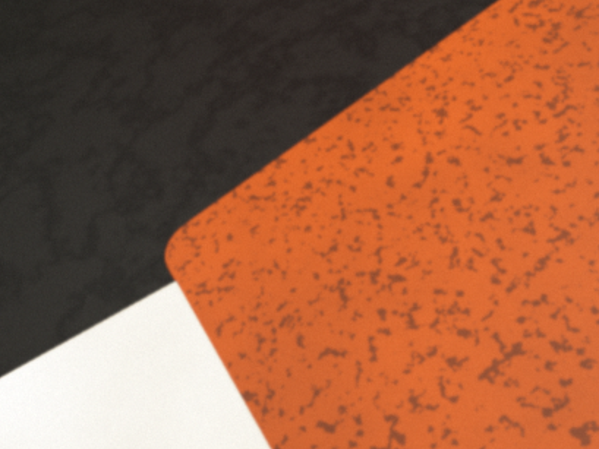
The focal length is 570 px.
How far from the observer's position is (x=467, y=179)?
18.2cm

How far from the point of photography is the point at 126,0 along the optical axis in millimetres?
1962

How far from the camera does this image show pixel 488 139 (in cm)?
18.9

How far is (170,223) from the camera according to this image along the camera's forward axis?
4.077ft

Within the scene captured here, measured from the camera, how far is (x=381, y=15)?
142.0cm

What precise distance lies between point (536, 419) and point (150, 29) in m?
1.845

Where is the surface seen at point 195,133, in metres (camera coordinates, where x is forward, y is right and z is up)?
(1.398, -0.249, 0.219)

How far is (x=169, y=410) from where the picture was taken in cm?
17.2

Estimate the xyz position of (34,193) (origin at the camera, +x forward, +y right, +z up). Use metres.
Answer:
(1.484, -0.665, 0.077)

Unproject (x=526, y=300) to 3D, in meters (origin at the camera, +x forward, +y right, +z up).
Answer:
(0.151, 0.062, -0.021)

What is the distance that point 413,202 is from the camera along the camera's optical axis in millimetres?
184

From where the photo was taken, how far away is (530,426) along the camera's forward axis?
13.2cm

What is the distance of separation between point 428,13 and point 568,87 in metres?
1.275

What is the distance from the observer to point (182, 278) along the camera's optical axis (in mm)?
201
